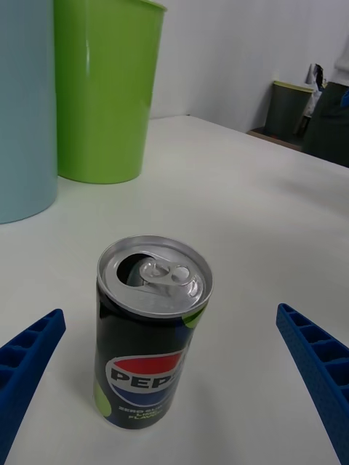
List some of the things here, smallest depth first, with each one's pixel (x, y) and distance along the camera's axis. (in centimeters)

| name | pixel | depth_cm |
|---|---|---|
| black pepsi can | [153, 292] | 11.9 |
| light blue bin | [28, 144] | 28.0 |
| green plastic bin | [106, 51] | 31.9 |
| green plastic bin | [289, 102] | 143.7 |

